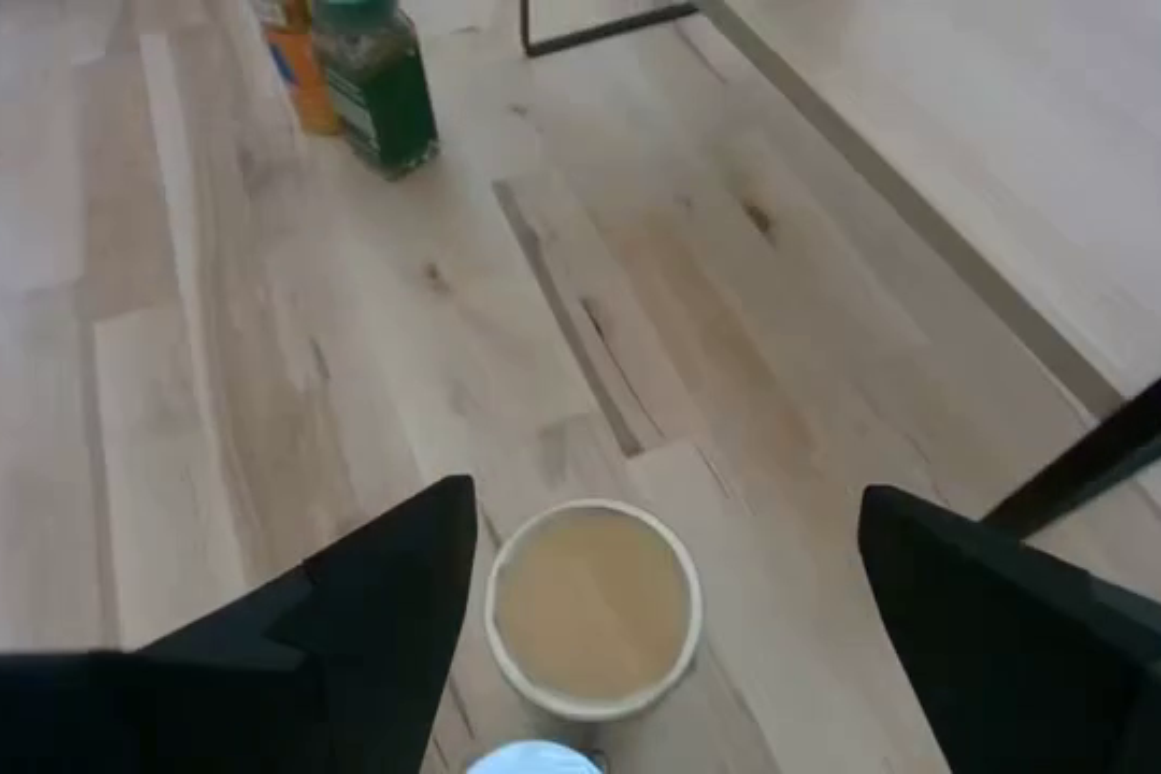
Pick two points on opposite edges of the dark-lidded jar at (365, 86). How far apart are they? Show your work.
Physical size ≈ 5.2 cm
Endpoints: (331, 94), (424, 74)
Size in pixels = sqrt((424 - 331)^2 + (94 - 74)^2) = 95 px
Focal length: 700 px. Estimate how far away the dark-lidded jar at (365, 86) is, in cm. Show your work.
Depth = focal length * physical size / size in pixels = 700 * 5.2 / 95 = 38.3 cm
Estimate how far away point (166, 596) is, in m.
0.29
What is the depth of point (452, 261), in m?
0.39
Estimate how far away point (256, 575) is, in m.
0.29
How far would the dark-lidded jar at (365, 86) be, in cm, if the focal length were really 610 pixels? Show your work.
Depth = focal length * physical size / size in pixels = 610 * 5.2 / 95 = 33.4 cm
